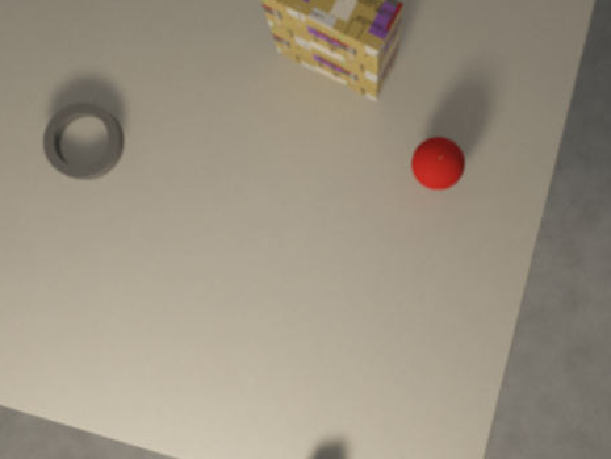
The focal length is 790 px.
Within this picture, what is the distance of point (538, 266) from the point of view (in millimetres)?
1873

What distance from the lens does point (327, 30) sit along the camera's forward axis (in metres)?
0.902

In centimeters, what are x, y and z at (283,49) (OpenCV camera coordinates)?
(-3.1, -24.8, 107.6)

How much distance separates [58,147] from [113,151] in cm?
8.5

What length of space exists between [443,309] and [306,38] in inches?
15.68

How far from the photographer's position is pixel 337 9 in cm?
88.9

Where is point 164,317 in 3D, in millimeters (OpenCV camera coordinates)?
(-189, 118, 1081)

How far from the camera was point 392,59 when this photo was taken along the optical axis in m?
1.032

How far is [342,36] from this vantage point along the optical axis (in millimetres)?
893

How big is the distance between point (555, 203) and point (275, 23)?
1.130m

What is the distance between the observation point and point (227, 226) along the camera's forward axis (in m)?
1.088

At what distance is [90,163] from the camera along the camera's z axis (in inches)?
43.82

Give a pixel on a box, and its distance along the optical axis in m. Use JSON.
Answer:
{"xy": [333, 23], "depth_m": 0.888}

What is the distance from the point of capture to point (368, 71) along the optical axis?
0.973 metres
